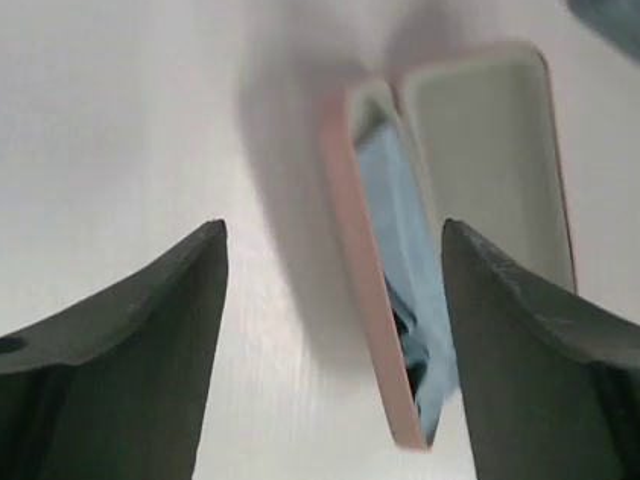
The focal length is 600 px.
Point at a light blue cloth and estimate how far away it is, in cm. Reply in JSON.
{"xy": [408, 252], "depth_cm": 27.0}
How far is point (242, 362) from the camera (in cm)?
26.8
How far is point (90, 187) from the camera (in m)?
0.233
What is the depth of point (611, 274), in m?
0.371
